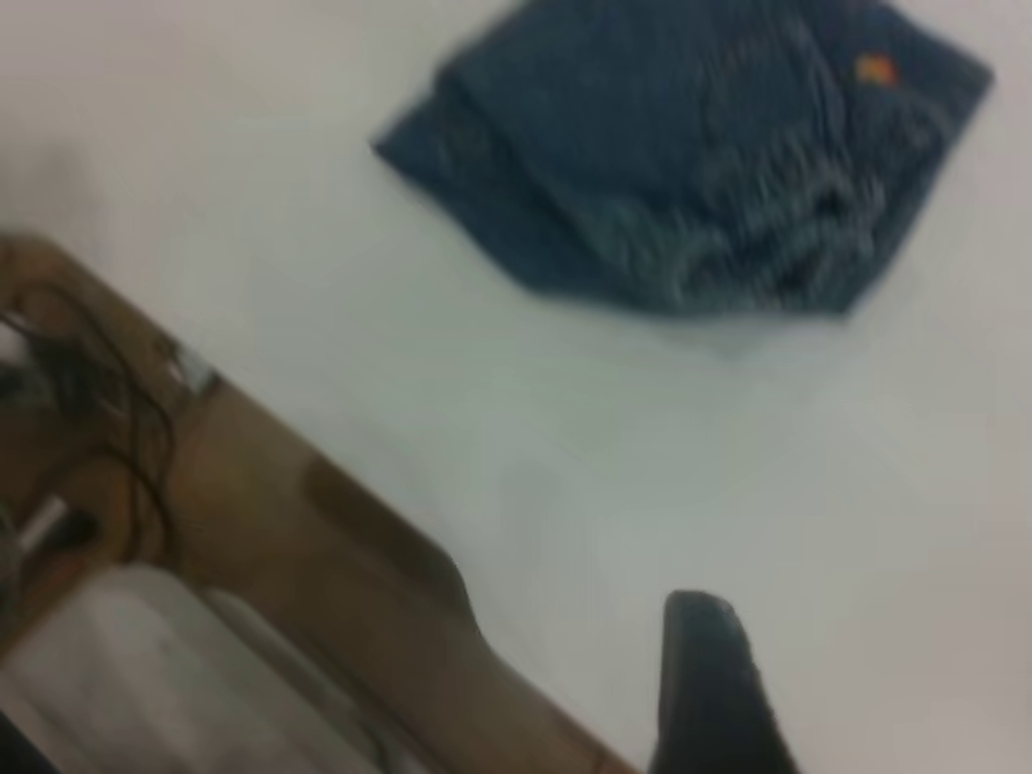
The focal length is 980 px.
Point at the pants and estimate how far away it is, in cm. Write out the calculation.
Pixel: (694, 162)
Edge pixels: (382, 158), (944, 158)
Size in pixels = 944 - 382 = 562 px
Actual size ≈ 30.6 cm
Distance = focal length * actual size / size in pixels = 980 * 30.6 / 562 = 53.4 cm
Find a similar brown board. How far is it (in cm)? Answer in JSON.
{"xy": [324, 550], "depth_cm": 49.7}
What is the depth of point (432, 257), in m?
0.542
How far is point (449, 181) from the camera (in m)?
0.544
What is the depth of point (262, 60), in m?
0.589
